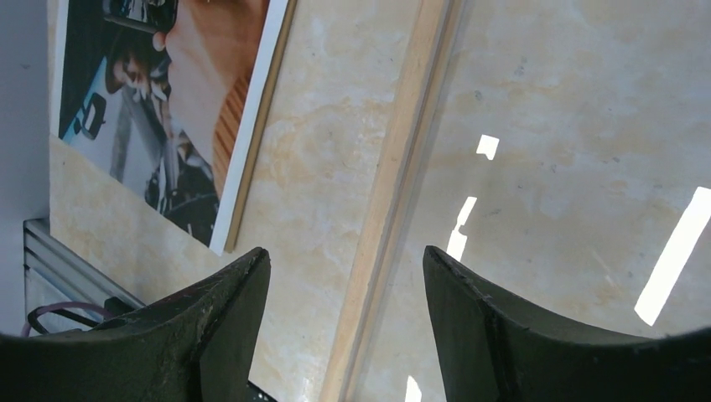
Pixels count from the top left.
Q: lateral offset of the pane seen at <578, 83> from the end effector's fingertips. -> right by 11.9 centimeters
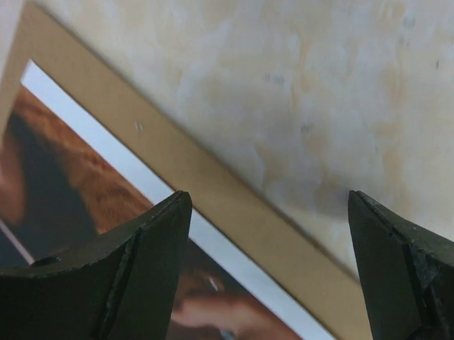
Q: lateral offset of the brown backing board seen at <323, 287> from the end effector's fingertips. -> right by 2.8 centimeters
